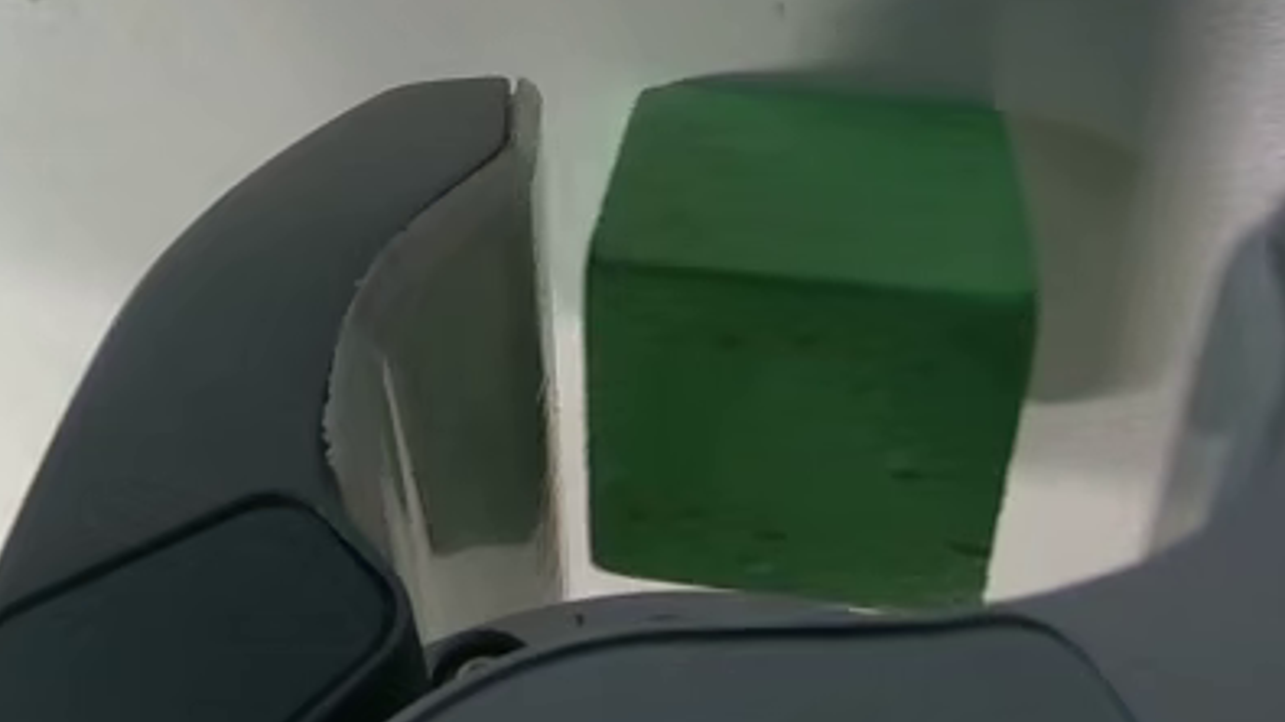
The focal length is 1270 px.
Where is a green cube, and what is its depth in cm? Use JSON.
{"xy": [814, 258], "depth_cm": 10.9}
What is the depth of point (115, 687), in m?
0.065
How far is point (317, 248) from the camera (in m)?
0.091
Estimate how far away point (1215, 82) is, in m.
0.132
